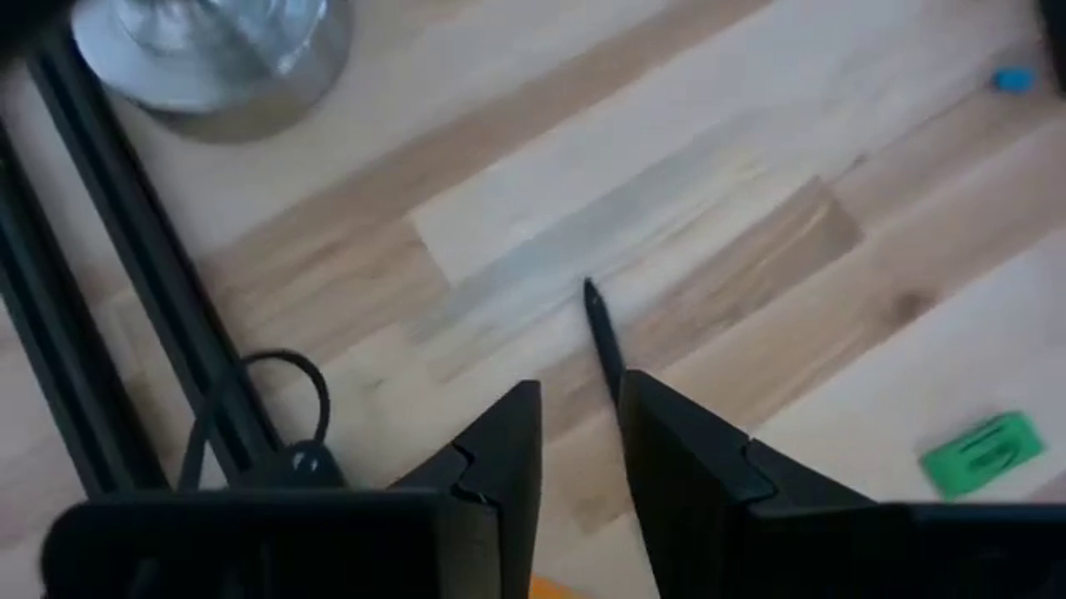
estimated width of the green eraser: 21 millimeters
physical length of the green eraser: 50 millimeters
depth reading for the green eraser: 235 millimeters
